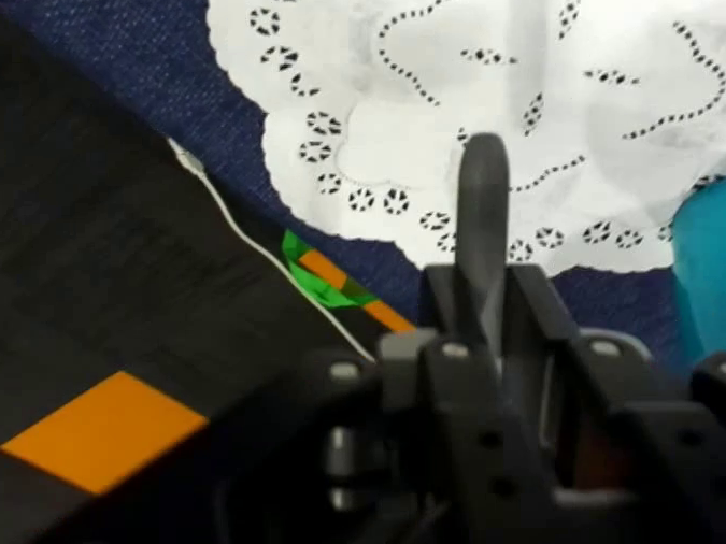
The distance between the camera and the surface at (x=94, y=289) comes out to 154.2 cm.
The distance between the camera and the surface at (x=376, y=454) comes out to 12.4 cm.
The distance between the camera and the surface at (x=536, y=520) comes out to 8.4 cm.
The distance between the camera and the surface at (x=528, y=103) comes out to 29.9 cm.
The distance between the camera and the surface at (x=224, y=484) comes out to 9.6 cm.
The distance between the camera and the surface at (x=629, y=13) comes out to 26.7 cm.
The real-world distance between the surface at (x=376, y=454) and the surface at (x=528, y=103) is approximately 20.7 cm.
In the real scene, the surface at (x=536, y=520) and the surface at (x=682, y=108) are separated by 24.8 cm, point to point.
